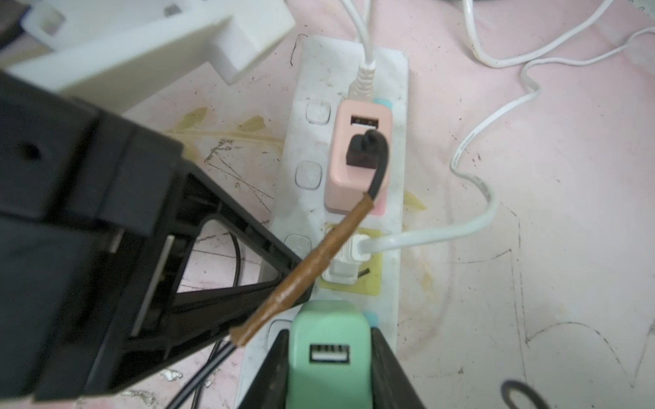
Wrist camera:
camera-to-power strip at pixel x=305, y=143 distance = 15.5 cm.
the green adapter at pixel x=328, y=369 z-depth = 7.5 cm.
the pink adapter at pixel x=358, y=178 camera depth = 11.0 cm.
camera range to the pink mat at pixel x=547, y=214 = 19.0 cm.
